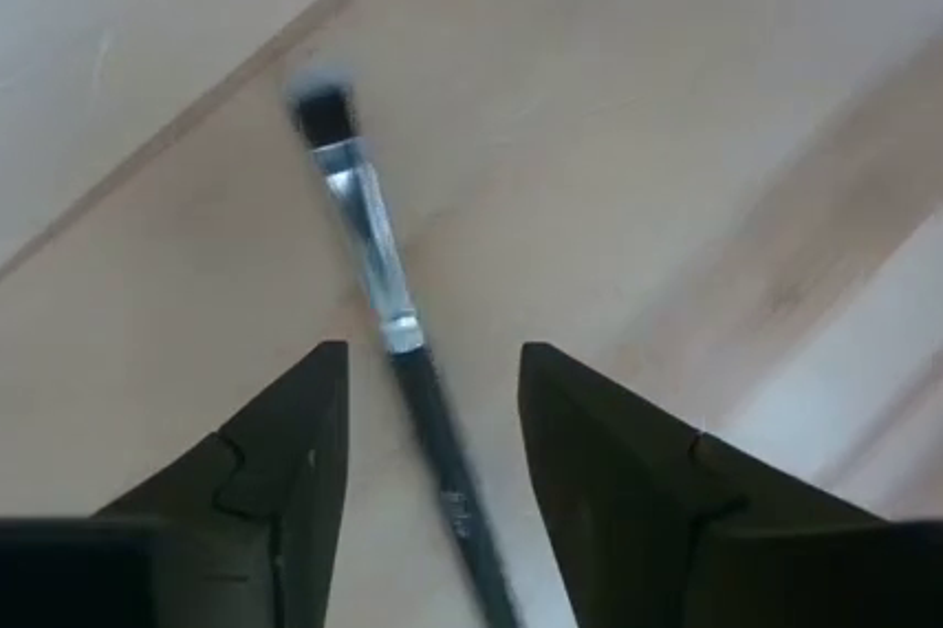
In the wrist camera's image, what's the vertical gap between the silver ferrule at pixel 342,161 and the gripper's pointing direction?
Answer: 2.8 cm up.
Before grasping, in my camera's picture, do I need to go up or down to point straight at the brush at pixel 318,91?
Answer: Up.
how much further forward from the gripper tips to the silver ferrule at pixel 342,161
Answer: 2.7 cm.
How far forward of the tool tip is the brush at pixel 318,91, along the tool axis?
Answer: 2.7 cm.
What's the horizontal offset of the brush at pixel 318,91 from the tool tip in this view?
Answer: 2.0 cm to the left.
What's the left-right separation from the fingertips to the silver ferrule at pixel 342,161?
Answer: 1.6 cm to the left.
